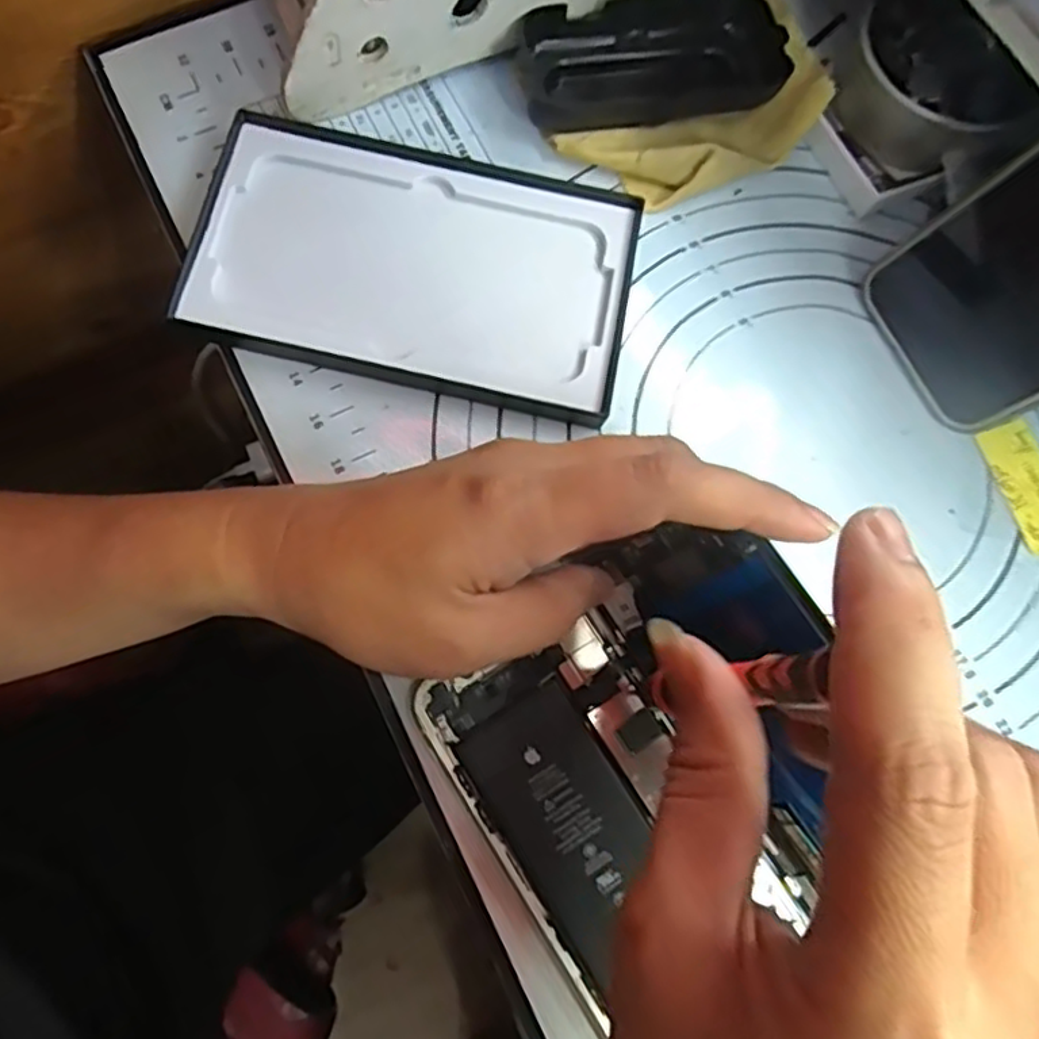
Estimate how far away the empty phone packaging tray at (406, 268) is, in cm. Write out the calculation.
Endpoints: (197, 220), (625, 316)
True span ≈ 17.3 cm
Span in pixels = sqrt((625 - 197)^2 + (316 - 220)^2) = 439 px
Focal length ≈ 780 px
Depth = focal length * true span / span in pixels = 780 * 17.3 / 439 = 30.7 cm
